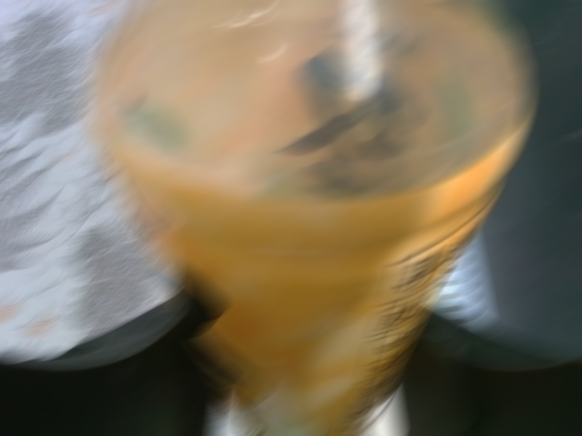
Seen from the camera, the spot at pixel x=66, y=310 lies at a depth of three hundred fifty-six millimetres.
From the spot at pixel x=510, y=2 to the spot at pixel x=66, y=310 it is five hundred forty-one millimetres.
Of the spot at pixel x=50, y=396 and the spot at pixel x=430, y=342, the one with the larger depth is the spot at pixel x=430, y=342.
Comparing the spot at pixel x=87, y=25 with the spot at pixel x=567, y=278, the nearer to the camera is the spot at pixel x=567, y=278.
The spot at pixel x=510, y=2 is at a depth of four hundred twenty-two millimetres.
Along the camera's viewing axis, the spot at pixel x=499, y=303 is three hundred forty millimetres out.
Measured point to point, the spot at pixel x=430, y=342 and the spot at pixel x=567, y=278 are three hundred forty millimetres apart.
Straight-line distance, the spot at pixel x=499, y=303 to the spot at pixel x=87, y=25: five hundred one millimetres.
